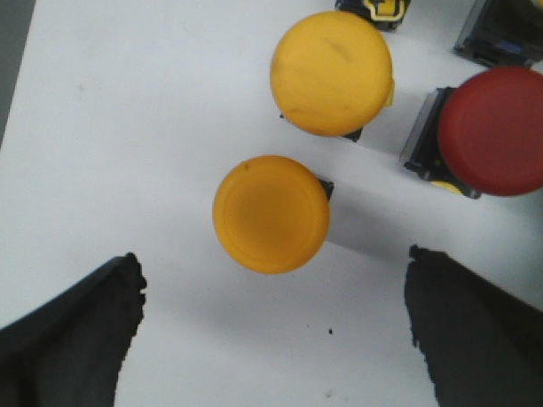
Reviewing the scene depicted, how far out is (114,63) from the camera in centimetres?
21.8

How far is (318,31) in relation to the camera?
0.431 ft

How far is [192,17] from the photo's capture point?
21.1 centimetres

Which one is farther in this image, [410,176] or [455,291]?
[410,176]

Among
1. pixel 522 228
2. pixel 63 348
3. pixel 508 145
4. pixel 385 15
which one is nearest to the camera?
pixel 63 348

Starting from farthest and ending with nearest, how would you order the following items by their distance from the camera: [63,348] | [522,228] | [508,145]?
1. [522,228]
2. [508,145]
3. [63,348]

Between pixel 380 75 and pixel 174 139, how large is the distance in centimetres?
12.0

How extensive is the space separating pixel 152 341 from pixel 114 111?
0.393 feet

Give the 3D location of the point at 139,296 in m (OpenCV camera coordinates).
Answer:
(-0.036, 0.025, 0.120)

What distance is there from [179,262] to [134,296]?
0.361 ft

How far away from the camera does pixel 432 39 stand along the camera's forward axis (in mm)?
199

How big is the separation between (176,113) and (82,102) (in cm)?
5.0

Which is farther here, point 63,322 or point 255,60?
point 255,60

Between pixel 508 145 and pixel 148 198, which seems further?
pixel 148 198

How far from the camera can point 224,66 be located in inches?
8.32

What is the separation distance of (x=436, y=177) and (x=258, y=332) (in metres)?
0.12

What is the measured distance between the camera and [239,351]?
224 mm

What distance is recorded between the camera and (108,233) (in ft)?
0.75

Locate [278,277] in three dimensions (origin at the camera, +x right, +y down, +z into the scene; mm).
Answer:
(3, 37, 218)

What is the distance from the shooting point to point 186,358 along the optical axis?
0.23 m

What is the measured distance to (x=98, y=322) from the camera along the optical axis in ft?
0.31

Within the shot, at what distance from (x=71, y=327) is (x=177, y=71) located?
0.16m

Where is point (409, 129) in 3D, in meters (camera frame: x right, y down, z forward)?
(0.065, -0.035, 0.204)
